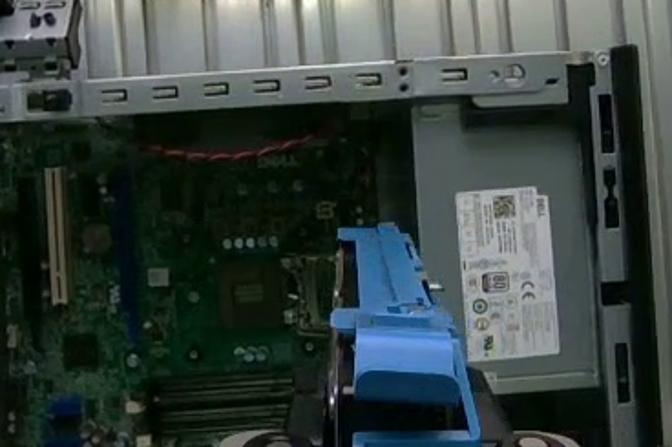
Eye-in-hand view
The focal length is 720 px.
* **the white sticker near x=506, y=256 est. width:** 4 centimetres
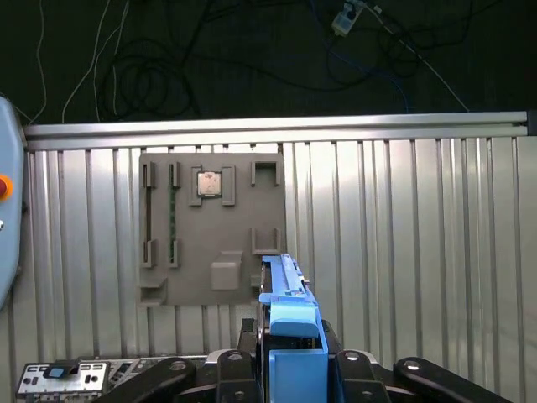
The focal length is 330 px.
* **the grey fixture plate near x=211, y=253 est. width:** 20 centimetres
